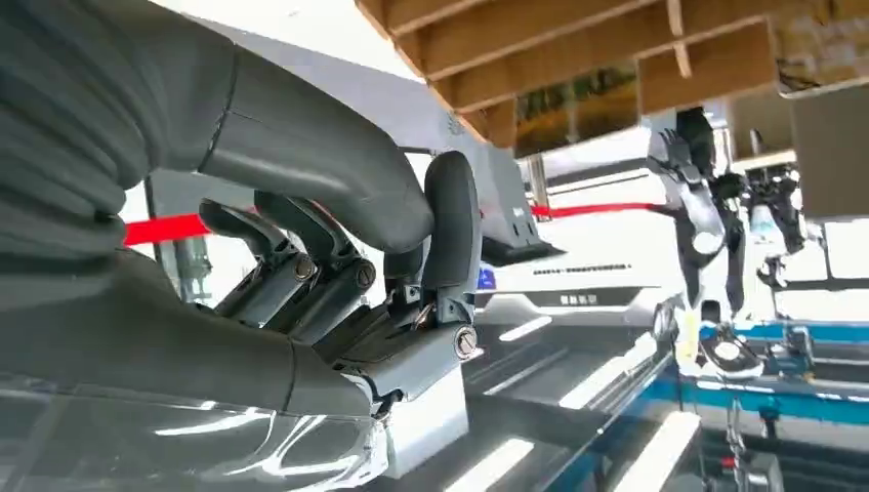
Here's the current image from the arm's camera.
I need the length of the card near (574, 97).
0.051 m
Along the viewing direction, how far away is the card near (574, 97)?
0.188 m
Estimate the distance that separates the rack near (615, 46) and the card near (574, 97).
0.025 m
